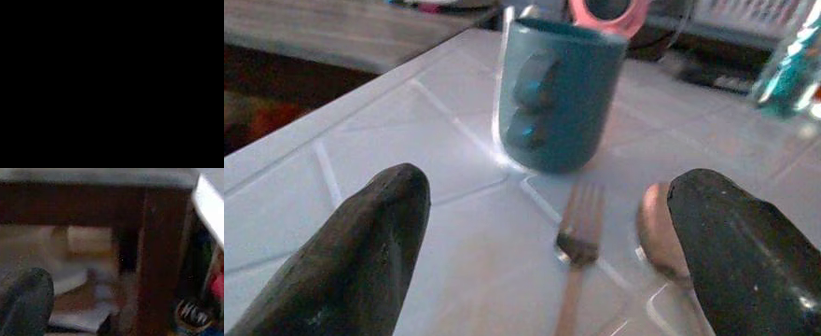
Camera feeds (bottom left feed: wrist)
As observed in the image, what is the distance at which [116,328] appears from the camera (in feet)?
3.269

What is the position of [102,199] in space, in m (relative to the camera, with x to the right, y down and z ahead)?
(-0.013, -0.073, 0.493)

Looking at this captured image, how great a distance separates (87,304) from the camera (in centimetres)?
91.1

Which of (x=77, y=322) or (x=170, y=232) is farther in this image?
(x=77, y=322)

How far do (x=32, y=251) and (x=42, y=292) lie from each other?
95.4 cm

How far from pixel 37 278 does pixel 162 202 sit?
1.381ft

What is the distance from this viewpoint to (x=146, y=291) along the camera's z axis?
583 millimetres

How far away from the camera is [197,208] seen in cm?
46.1

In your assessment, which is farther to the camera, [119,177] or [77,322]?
[77,322]

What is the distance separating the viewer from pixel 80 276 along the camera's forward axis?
952mm

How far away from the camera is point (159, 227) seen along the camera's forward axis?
0.517 meters

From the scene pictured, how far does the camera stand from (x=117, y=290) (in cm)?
96.0

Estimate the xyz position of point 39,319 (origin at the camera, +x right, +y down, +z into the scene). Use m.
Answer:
(-0.019, 0.018, 0.091)

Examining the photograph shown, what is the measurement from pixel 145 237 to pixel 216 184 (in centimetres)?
13.8

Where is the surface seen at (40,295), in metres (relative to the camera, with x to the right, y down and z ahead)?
(-0.018, 0.011, 0.091)

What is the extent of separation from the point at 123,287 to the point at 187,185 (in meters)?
0.554

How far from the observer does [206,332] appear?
0.868m

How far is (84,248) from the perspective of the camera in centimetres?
102.8

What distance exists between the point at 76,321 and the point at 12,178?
0.485 m

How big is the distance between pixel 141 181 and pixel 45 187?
0.130 metres
